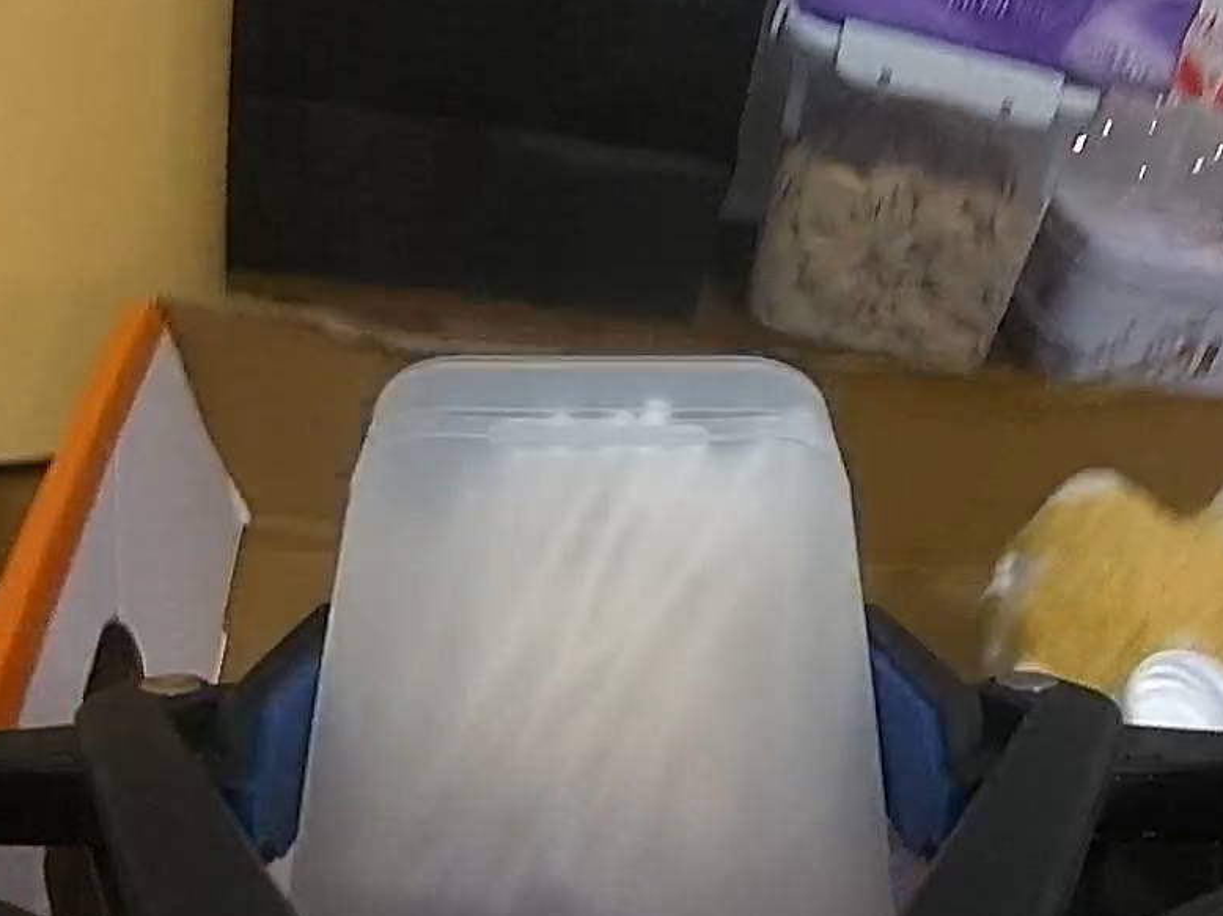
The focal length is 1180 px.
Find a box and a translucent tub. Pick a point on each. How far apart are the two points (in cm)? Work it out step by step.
Box: at (47, 534), depth ≈ 18.4 cm
Translucent tub: at (598, 629), depth ≈ 12.3 cm
Offset across the image ≈ 9.5 cm
Depth offset = 18.4 - 12.3 = 6.1 cm
Total distance = sqrt(offset across the image^2 + depth offset^2) = sqrt(9.5^2 + 6.1^2) = 11.3 cm
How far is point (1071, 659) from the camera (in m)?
0.209
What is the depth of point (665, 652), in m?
0.122
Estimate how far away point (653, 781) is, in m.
0.114
